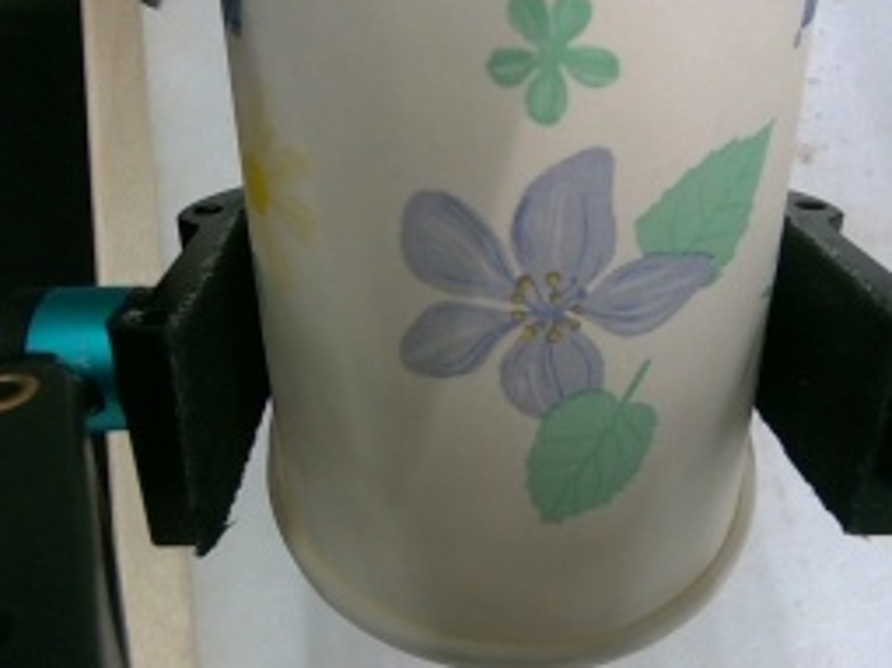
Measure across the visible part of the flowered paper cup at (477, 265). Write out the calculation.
Actual size ~ 5.5 cm
Edge pixels: (260, 265), (771, 265)
Size in the image = 771 - 260 = 511 px
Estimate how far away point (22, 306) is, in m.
0.085
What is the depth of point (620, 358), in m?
0.075
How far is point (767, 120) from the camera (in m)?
0.072
